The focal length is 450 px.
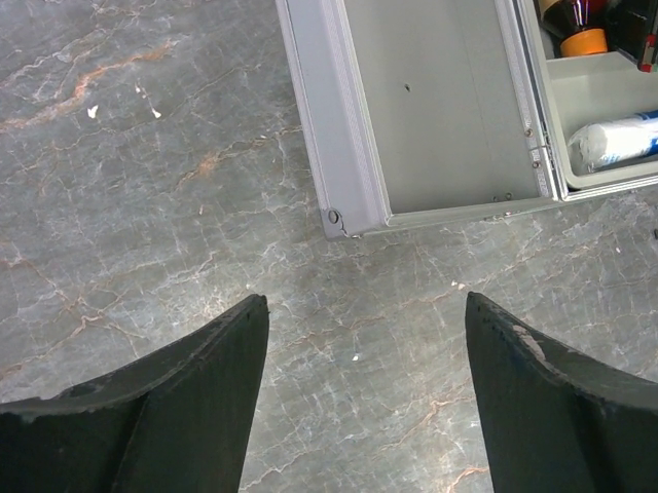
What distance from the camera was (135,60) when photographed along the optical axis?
0.373m

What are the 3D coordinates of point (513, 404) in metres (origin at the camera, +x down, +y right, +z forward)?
(0.035, 0.041, 0.094)

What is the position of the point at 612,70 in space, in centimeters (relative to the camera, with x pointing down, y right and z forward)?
(-13.1, 21.0, 30.8)

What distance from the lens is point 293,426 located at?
0.365 meters

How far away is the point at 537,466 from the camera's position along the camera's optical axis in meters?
0.081

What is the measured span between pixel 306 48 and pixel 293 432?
0.959 feet

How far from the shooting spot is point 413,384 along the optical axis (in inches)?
14.73

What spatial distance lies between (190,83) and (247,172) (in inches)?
3.37

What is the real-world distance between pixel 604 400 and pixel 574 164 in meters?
0.281

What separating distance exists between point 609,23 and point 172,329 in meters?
0.392

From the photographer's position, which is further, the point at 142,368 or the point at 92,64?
the point at 92,64

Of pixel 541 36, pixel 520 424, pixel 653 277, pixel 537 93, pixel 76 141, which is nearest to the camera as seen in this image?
pixel 520 424

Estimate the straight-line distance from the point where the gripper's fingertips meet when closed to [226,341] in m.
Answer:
0.055

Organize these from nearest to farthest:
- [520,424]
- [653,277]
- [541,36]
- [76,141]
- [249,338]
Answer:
[520,424] < [249,338] < [541,36] < [76,141] < [653,277]

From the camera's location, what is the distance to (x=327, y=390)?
14.50 inches

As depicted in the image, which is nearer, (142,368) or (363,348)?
(142,368)

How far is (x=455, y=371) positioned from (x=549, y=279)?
0.121m

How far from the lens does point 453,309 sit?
381 millimetres

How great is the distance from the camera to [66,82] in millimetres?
368

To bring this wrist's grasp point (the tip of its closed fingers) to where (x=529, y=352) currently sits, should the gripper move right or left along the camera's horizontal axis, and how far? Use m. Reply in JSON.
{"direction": "right", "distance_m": 0.029}

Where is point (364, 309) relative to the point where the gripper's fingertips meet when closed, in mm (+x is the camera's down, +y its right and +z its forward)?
(34, 18, 226)

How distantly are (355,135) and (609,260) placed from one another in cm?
33.9

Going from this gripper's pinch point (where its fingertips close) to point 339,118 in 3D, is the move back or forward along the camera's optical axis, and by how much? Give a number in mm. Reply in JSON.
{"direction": "forward", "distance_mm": 36}

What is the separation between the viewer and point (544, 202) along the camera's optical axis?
0.267 meters

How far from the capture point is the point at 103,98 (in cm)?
36.9

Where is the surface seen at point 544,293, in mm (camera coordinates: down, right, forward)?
(43, 197, 389)
